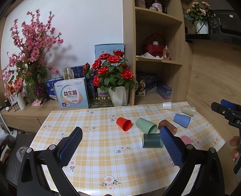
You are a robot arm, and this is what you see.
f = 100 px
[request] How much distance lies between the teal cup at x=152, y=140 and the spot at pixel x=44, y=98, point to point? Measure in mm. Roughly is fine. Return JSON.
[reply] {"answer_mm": 1129}
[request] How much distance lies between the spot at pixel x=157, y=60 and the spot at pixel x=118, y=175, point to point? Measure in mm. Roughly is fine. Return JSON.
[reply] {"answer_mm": 694}
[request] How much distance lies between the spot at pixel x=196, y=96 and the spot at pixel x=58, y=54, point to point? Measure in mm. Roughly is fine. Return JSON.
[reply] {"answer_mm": 1416}
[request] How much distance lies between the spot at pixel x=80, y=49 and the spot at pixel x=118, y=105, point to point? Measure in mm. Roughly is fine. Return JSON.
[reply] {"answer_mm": 683}
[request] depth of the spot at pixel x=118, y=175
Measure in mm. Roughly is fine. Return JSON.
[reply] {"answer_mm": 275}
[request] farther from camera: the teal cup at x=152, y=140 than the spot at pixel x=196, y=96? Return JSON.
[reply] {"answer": false}
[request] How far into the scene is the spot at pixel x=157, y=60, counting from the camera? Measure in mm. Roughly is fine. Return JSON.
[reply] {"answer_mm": 601}
